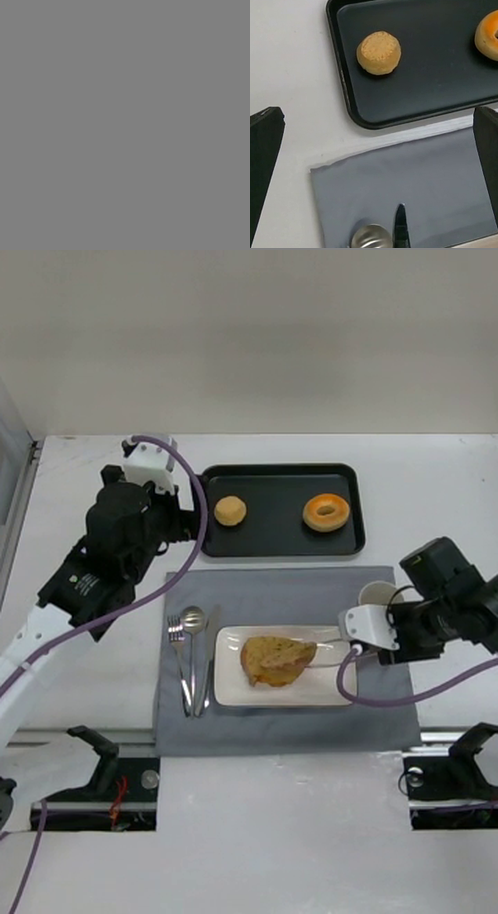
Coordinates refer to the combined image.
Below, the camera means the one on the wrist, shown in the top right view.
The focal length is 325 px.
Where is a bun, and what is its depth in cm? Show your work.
Pixel: (379, 52)
Edge pixels: (366, 69), (393, 35)
Apparent size = √((393 - 366)² + (69 - 35)²) = 43 px
True size ≈ 6.4 cm
Distance = focal length · true size / apparent size = 325 · 6.4 / 43 = 48.4 cm
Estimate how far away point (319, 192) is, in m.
0.41
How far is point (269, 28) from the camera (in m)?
0.51
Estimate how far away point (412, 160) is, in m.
0.43
